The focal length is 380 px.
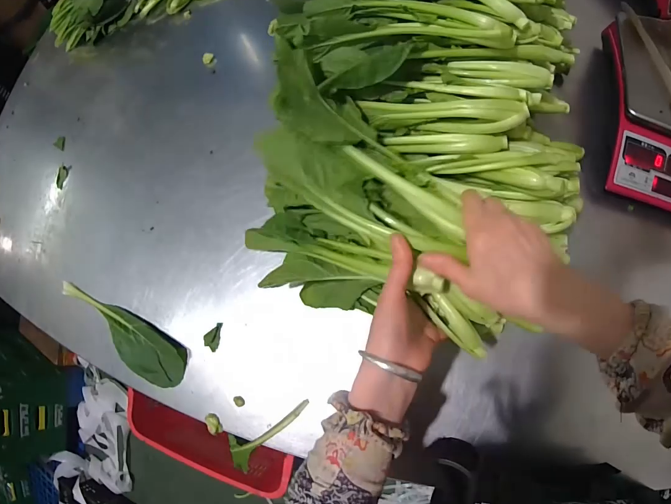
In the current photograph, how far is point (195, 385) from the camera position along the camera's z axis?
0.505 metres

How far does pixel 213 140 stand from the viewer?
58.9 centimetres

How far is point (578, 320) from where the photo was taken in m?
0.226

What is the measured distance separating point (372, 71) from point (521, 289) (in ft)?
0.793

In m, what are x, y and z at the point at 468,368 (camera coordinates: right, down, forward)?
(0.161, 0.147, 0.436)

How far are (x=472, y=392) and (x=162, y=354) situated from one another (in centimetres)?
44.2

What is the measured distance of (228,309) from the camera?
515 millimetres

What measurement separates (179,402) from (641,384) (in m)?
0.565

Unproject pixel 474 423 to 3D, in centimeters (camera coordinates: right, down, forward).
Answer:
(16.6, 21.7, 41.6)

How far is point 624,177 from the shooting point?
0.395 m

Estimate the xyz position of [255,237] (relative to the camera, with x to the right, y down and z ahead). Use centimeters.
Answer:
(-10.3, -1.8, 48.1)

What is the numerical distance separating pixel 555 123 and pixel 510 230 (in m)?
0.347

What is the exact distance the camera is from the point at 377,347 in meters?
0.308

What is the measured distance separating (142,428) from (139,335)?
735 mm

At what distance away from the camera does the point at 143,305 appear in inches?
21.59

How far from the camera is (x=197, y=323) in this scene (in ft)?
1.709

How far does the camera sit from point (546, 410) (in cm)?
43.7

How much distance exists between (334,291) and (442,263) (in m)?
0.175
